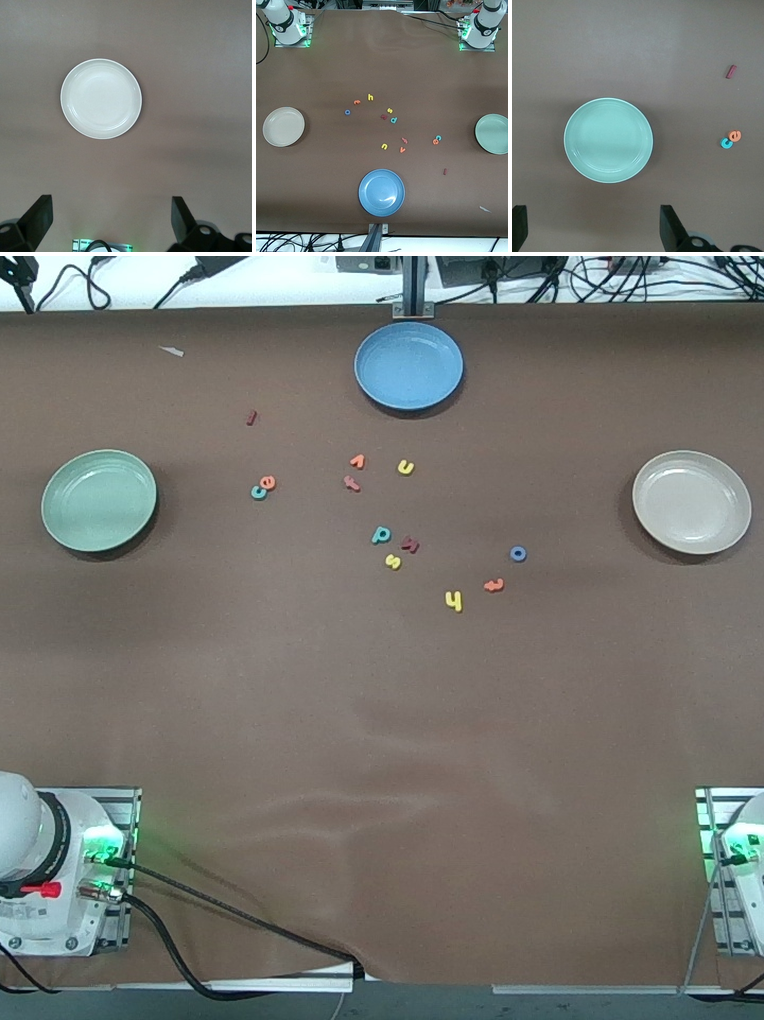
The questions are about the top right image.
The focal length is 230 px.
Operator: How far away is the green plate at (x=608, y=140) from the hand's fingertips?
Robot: 36 cm
